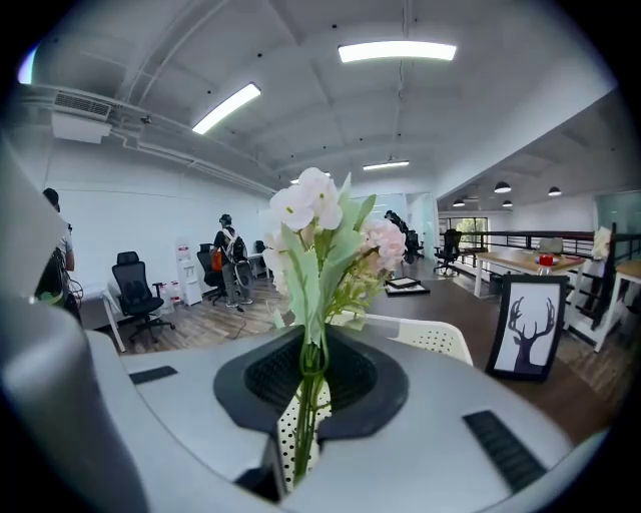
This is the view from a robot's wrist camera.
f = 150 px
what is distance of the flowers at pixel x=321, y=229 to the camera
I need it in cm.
10.1cm.
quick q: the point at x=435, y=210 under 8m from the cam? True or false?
True.
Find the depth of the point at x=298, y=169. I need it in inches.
190.2in.
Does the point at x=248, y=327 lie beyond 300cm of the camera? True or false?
False.
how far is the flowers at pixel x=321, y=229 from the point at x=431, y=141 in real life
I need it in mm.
5219mm.
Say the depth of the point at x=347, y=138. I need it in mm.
3543mm.
